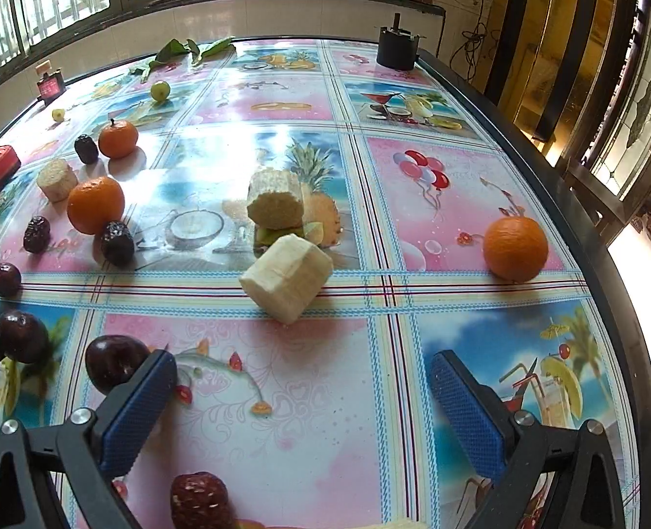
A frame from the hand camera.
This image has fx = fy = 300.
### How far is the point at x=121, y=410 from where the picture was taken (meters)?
0.060 meters

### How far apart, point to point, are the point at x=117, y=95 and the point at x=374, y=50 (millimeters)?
396 millimeters

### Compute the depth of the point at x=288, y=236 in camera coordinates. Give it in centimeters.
11.3 centimeters

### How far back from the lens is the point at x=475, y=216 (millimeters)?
169 millimeters

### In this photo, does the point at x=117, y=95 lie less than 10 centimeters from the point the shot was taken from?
no

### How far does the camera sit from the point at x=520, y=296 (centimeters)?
13.6 centimeters

